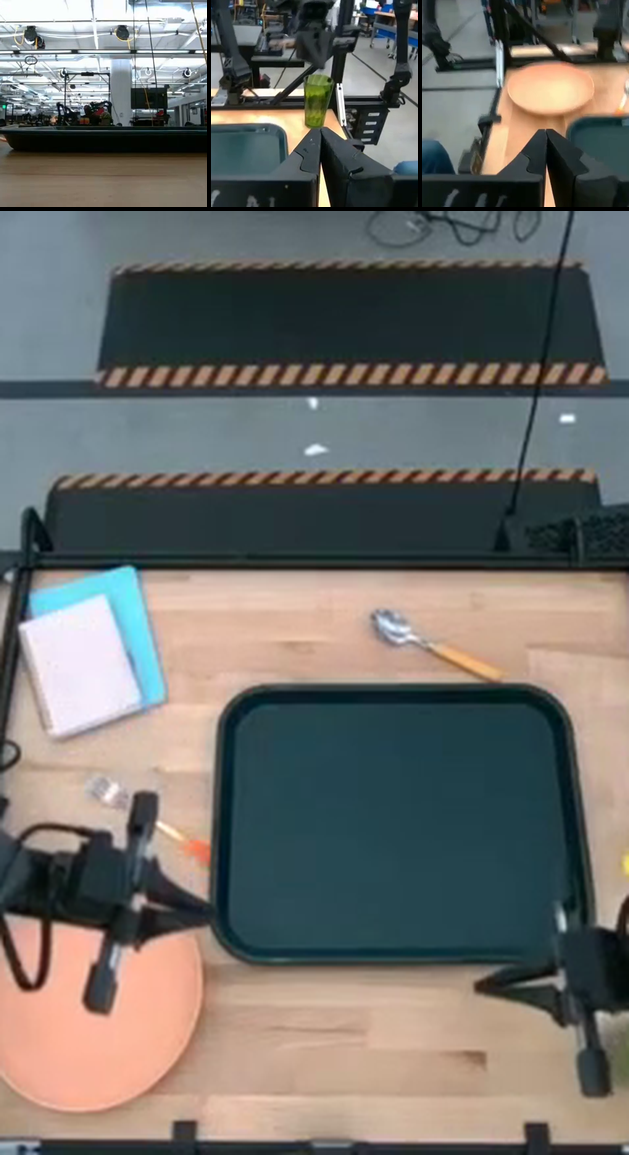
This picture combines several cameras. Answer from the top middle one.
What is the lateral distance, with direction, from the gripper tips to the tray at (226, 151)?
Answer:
It's 21.3 centimeters to the left.
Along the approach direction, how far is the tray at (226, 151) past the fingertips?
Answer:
Still 32.3 centimeters.
